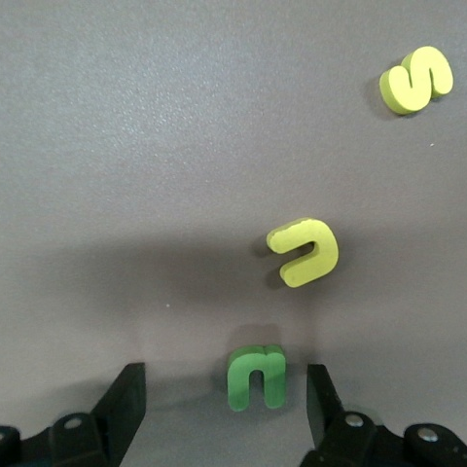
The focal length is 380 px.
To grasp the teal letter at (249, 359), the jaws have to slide right.
